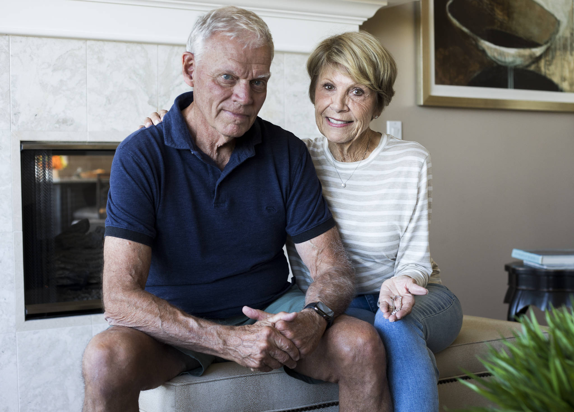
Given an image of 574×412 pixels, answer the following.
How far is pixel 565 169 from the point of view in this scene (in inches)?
114

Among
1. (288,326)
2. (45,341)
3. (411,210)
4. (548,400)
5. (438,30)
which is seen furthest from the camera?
(438,30)

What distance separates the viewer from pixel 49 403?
6.73 feet

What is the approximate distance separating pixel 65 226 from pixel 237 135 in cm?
128

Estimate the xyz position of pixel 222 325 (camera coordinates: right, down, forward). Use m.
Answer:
(-0.14, 0.26, 1.12)

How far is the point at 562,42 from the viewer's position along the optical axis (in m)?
2.79

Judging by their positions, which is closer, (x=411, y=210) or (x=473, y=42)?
(x=411, y=210)

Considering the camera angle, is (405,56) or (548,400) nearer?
(548,400)

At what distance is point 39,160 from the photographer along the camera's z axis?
2090mm

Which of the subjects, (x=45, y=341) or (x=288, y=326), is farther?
(x=45, y=341)

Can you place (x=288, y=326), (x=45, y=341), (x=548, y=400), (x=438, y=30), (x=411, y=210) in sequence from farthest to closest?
(x=438, y=30) > (x=45, y=341) > (x=411, y=210) > (x=288, y=326) > (x=548, y=400)

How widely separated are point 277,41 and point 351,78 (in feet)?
2.96

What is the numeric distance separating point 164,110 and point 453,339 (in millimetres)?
1101

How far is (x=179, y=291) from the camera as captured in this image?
4.23 feet

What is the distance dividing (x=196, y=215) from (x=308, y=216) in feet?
1.00

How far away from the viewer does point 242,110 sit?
1281 mm

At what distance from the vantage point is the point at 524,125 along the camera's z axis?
280cm

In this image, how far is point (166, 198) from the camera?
4.12 feet

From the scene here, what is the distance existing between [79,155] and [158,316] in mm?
1286

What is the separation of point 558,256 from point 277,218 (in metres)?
1.29

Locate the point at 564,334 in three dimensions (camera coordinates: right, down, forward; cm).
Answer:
(31, 14, 57)

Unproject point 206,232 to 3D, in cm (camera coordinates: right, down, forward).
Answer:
(-20, 7, 129)

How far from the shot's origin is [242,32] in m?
1.24
